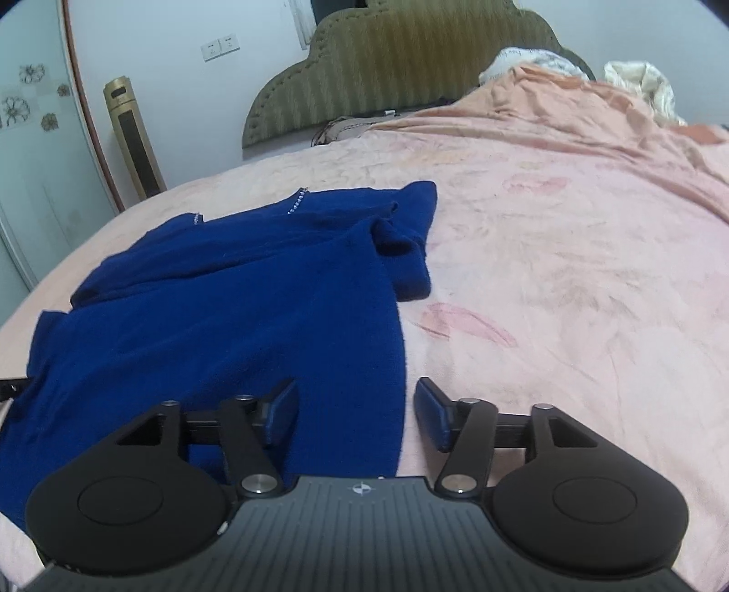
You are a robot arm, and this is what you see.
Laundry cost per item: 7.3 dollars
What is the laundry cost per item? 7.3 dollars
Which one is farther, camera-wise: the spot at pixel <143, 264> or the spot at pixel <99, 146>? the spot at pixel <99, 146>
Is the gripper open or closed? The gripper is open.
distance camera the blanket near <569, 296>
Use centimetres. No need to be exact. 18 cm
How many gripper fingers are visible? Two gripper fingers are visible.
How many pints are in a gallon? There are 8 pints in a gallon.
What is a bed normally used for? Sleeping and resting
what depth is the sweater near <228, 328> at
Use centimetres. No need to be exact. 21 cm
